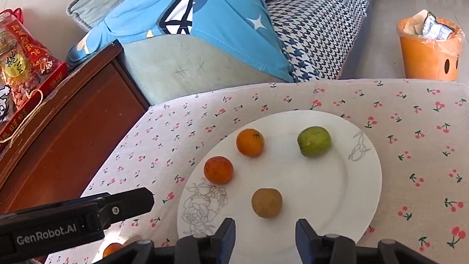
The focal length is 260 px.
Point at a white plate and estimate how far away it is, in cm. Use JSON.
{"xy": [334, 190], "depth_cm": 22.0}
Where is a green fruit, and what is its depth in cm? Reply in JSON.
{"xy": [315, 141], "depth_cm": 23.7}
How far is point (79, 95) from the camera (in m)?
0.380
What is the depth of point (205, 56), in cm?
37.3
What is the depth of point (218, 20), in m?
0.313
